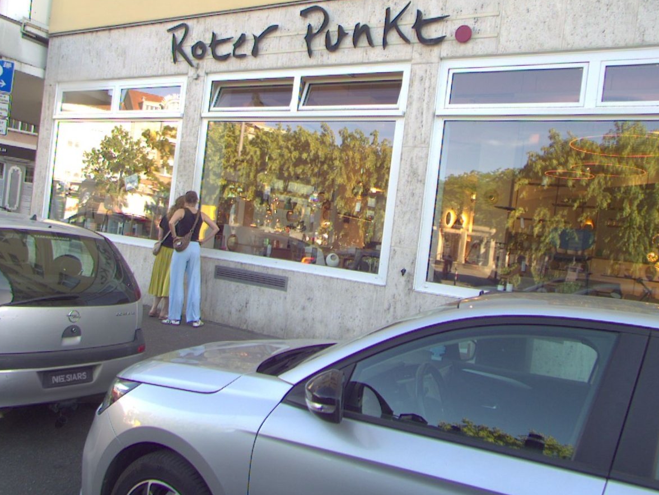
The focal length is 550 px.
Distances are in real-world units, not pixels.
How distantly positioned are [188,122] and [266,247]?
85.5 inches

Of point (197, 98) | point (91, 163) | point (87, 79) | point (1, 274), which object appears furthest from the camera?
point (91, 163)

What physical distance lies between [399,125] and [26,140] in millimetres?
24260

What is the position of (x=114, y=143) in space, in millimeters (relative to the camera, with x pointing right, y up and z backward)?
(-4394, 2042, -11162)

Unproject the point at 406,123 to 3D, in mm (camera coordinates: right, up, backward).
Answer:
(907, 1419, -6568)

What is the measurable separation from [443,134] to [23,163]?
24.7 meters

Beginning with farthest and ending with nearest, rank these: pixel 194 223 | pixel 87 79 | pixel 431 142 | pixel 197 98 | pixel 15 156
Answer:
pixel 15 156 → pixel 87 79 → pixel 197 98 → pixel 194 223 → pixel 431 142

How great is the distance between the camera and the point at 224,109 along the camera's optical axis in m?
8.06

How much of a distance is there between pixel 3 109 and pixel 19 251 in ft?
16.4

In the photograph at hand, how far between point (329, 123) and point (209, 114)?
196cm

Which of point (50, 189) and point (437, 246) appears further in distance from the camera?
point (50, 189)

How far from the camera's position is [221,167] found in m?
8.62

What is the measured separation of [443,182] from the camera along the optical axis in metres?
6.72

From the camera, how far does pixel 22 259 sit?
345cm

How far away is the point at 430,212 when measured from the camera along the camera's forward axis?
645 centimetres

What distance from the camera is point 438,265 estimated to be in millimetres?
6470

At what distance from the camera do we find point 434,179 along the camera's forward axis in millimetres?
6434

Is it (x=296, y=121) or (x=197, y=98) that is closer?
(x=296, y=121)

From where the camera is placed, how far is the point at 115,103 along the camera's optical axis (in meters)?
9.15

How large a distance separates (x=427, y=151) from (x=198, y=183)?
3568 millimetres

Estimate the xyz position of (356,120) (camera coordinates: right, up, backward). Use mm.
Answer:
(332, 1536, -6948)

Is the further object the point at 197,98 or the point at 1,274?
the point at 197,98

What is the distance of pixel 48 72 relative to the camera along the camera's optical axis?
10.1 m
